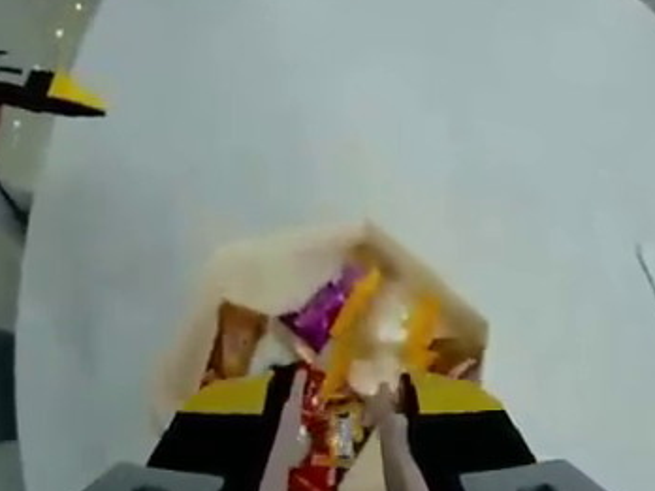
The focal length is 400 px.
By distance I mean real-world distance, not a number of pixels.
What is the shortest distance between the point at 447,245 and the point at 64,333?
1.062 feet

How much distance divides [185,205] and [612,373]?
38.9 cm

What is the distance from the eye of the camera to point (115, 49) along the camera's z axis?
0.45 meters

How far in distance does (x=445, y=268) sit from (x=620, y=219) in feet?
0.67

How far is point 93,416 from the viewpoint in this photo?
0.24m

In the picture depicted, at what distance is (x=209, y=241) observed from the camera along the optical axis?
0.31m

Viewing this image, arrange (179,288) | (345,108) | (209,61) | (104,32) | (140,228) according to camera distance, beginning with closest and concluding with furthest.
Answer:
(179,288)
(140,228)
(345,108)
(209,61)
(104,32)

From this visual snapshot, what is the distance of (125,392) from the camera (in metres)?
0.26

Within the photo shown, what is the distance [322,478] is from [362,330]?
10.1 centimetres

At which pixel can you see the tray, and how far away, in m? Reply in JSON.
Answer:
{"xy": [241, 260], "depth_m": 0.280}

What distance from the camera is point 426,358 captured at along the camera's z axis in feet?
0.82

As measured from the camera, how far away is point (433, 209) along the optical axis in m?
0.33

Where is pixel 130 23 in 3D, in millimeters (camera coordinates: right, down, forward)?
(-307, -329, 486)

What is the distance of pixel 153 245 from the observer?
31.2cm

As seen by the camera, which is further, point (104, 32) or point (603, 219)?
point (104, 32)

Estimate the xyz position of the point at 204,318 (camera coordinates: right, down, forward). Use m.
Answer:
(-0.086, 0.052, 0.266)

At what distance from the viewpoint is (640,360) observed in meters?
0.26

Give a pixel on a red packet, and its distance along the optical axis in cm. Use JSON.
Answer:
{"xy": [320, 463], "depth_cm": 21.8}

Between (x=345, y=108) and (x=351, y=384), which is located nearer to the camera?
(x=351, y=384)
